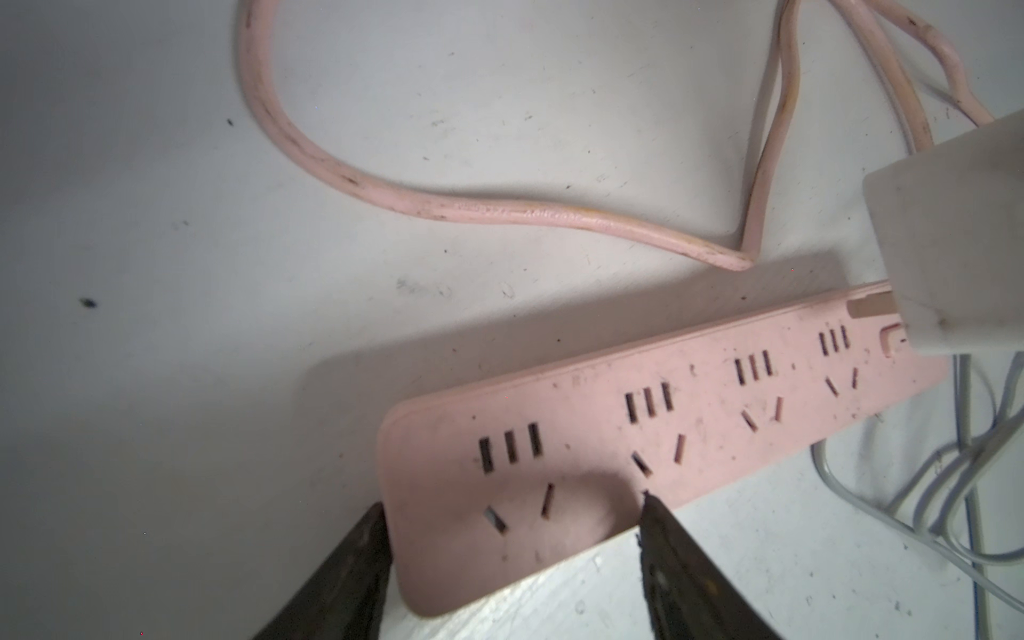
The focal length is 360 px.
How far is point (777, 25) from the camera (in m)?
0.181
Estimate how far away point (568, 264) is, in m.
0.125
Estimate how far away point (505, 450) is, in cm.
8.6
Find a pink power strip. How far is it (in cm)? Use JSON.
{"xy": [520, 463], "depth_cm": 8.7}
